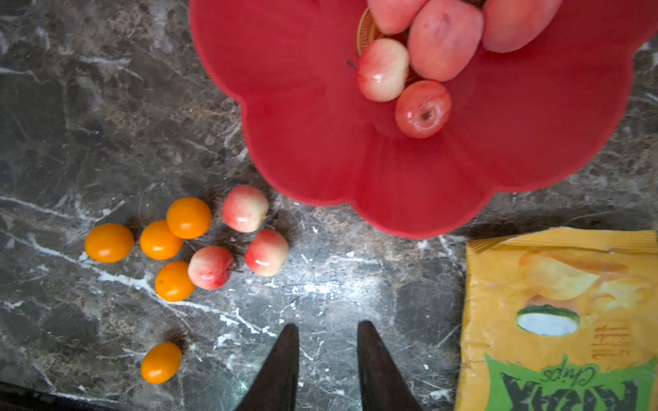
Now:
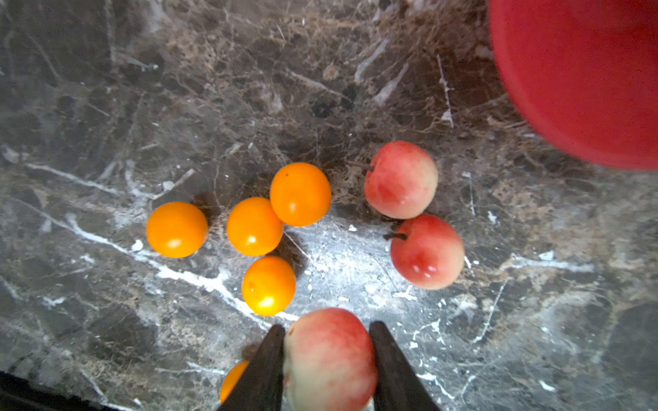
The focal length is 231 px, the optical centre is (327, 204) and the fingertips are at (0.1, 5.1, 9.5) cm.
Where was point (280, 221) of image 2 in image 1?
[176, 235]
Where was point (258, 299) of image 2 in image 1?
[167, 290]
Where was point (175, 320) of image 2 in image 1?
[113, 314]
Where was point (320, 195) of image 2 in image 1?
[202, 218]
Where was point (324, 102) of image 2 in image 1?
[207, 158]
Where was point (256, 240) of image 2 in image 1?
[161, 249]
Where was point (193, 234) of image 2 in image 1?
[121, 246]
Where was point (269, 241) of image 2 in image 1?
[171, 250]
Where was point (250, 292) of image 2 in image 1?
[160, 286]
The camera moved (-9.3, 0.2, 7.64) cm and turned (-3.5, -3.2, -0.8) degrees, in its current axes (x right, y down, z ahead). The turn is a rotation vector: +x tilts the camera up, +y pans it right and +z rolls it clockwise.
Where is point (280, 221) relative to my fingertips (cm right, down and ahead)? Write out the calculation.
Same point in image 1: (176, 235)
Lens distortion: small
Corrected for the turn = (176, 235) rotated by (3.5, 3.2, 0.8) degrees = (194, 218)
Shift in x = 194 - 280 = -86 px
Pixels from centre = 194 - 327 = -133 px
Depth = (focal length * move right - pixels from centre * move ahead) / shift = (231 * (-9.3) - (-133) * 7.64) / (-86) = (-2148.3 - (-1016.12)) / (-86) = -1132.18 / (-86) = 13.2 cm
Right of the camera = (x - centre x) * depth / focal length = (280 - 327) * 13.2 / 231 = -2.7 cm
Down from the camera = (y - centre y) * depth / focal length = (221 - 204) * 13.2 / 231 = 1.0 cm
From the fingertips = (right, down, depth) - fingertips = (-2.7, 1.0, 13.2) - (0.1, 5.1, 9.5) = (-2.8, -4.1, 3.7) cm
Between the fingers? no
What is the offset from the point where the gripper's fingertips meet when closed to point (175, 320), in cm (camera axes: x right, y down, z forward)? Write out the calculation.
Same point in image 1: (113, 314)
Lens distortion: small
Corrected for the turn = (113, 314) rotated by (3.5, 3.2, 0.8) degrees = (139, 290)
Shift in x = 139 - 175 = -36 px
Pixels from centre = 139 - 327 = -188 px
Depth = (focal length * move right - pixels from centre * move ahead) / shift = (231 * (-9.3) - (-188) * 7.64) / (-36) = (-2148.3 - (-1436.32)) / (-36) = -711.98 / (-36) = 19.8 cm
Right of the camera ≈ -13.1 cm
Down from the camera ≈ 9.3 cm
From the fingertips = (right, down, depth) - fingertips = (-13.1, 9.3, 19.8) - (0.1, 5.1, 9.5) = (-13.2, 4.2, 10.3) cm
Between the fingers? no
